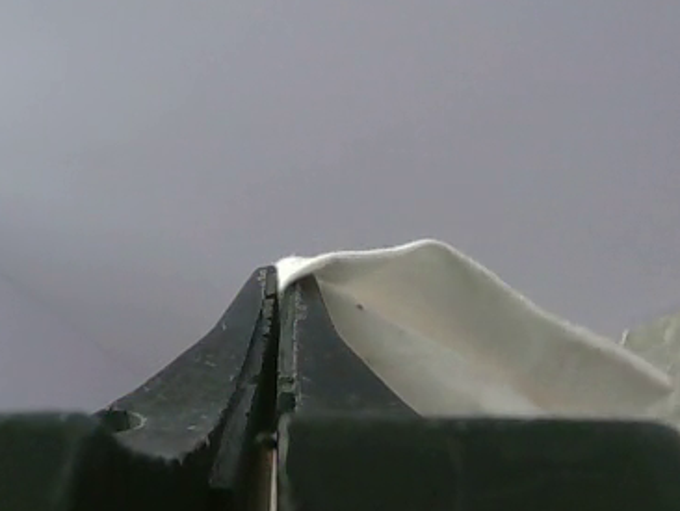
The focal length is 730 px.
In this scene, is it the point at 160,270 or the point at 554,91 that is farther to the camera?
the point at 160,270

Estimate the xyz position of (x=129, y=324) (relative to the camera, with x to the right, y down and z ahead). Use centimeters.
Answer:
(-30.8, 9.9, 106.8)

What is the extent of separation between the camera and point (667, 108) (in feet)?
2.196

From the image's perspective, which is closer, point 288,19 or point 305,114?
point 288,19

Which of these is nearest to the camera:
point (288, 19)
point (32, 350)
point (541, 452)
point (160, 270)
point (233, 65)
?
point (541, 452)

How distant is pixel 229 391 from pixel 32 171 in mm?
890

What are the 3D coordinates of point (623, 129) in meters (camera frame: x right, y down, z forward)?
(0.267, -0.120, 0.692)

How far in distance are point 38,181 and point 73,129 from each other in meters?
0.112

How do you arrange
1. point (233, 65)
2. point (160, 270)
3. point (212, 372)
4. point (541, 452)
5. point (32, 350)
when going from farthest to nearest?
point (32, 350)
point (160, 270)
point (233, 65)
point (212, 372)
point (541, 452)

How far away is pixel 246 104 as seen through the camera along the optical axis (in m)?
0.757

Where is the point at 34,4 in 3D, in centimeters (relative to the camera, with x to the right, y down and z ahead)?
(-31.3, -25.6, 71.6)

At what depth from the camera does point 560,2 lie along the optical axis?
62.0cm

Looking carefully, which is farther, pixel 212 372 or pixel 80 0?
pixel 80 0

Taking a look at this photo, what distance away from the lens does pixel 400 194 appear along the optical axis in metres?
0.799

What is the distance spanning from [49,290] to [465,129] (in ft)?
2.167

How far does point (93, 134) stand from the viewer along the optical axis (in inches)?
32.47

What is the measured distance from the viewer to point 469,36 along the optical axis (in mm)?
656

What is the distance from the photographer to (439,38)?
663 mm

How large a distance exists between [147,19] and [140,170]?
0.662 feet

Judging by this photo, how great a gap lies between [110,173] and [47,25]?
19.6 cm

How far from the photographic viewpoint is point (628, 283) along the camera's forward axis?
82.1cm

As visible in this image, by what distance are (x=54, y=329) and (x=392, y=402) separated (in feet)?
3.571

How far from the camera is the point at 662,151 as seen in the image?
2.302 ft
